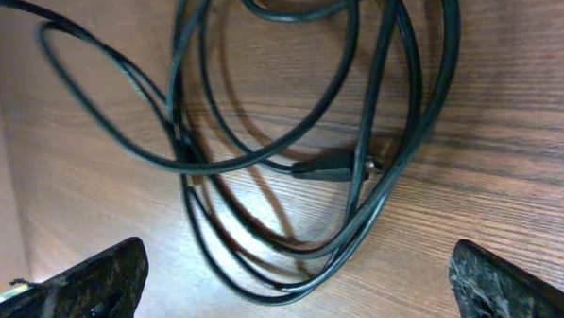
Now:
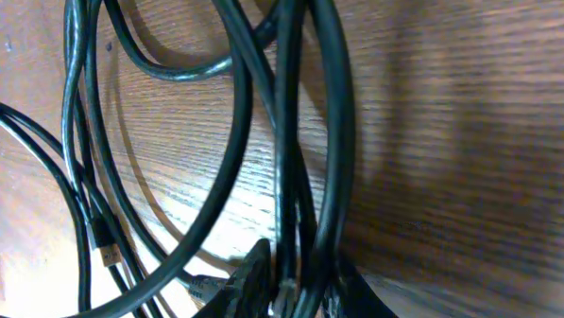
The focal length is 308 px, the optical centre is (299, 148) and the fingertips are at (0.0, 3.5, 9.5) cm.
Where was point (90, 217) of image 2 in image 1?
[180, 148]
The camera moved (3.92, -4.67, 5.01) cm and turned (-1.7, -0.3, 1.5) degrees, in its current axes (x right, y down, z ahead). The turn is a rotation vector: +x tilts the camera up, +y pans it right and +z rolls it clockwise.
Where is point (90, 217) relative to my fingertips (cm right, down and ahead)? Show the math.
In image 1: (180, 148)
Lens distortion: small
Without the rotation = (180, 148) rotated by (1.7, 0.3, -1.5) degrees = (182, 142)
Parallax in x = 182 - 90 = 92 px
Pixels from centre = 182 - 299 = -117 px
Depth = (focal length * move right - pixels from centre * move ahead) / parallax = (308 * 3.92 - (-117) * 5.01) / 92 = (1207.36 - (-586.17)) / 92 = 1793.53 / 92 = 19.5 cm
Right of the camera: about -13.4 cm
Down from the camera: about 4.4 cm
Offset = (right, down, depth) - fingertips = (-13.4, 4.4, 19.5) - (0.0, 3.5, 9.5) = (-13.4, 0.9, 10.0) cm
Between the fingers? no
